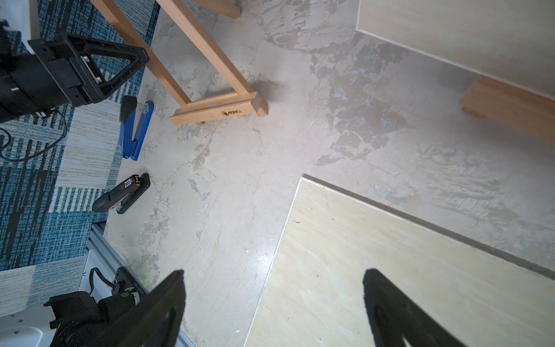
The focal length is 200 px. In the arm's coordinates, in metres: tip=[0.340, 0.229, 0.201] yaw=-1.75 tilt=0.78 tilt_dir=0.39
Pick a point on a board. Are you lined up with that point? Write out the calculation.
Board: pixel (490, 300)
Going straight down, the gripper lands at: (341, 237)
Gap right in the image ≈ 0.132 m
Gap up in the image ≈ -0.046 m
Image right, in the arm's axes = (cos(yaw), sin(yaw)) = (cos(-1.75), sin(-1.75)) = (-0.178, -0.984)
Image up, in the arm's axes = (-sin(yaw), cos(yaw)) = (0.984, -0.178)
Move = gap right × image right + gap up × image up = 0.132 × (-0.178, -0.984) + (-0.046) × (0.984, -0.178) = (-0.069, -0.122) m
Target = tip + move = (0.340, 0.229) + (-0.069, -0.122) = (0.271, 0.107) m
Distance to move = √((-0.069)² + (-0.122)²) = 0.140 m
Lined up (within 0.02 m)? 0.140 ≥ 0.02, so no
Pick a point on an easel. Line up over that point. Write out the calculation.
Easel: pixel (241, 103)
Going straight down, the gripper lands at: (341, 237)
Gap right in the image ≈ -0.121 m
Gap up in the image ≈ 0.176 m
Image right, in the arm's axes = (cos(yaw), sin(yaw)) = (cos(-1.75), sin(-1.75)) = (-0.178, -0.984)
Image up, in the arm's axes = (-sin(yaw), cos(yaw)) = (0.984, -0.178)
Move = gap right × image right + gap up × image up = -0.121 × (-0.178, -0.984) + 0.176 × (0.984, -0.178) = (0.195, 0.088) m
Target = tip + move = (0.340, 0.229) + (0.195, 0.088) = (0.535, 0.317) m
Distance to move = √(0.195² + 0.088²) = 0.214 m
Lined up before moving (within 0.02 m)? 0.214 ≥ 0.02, so no
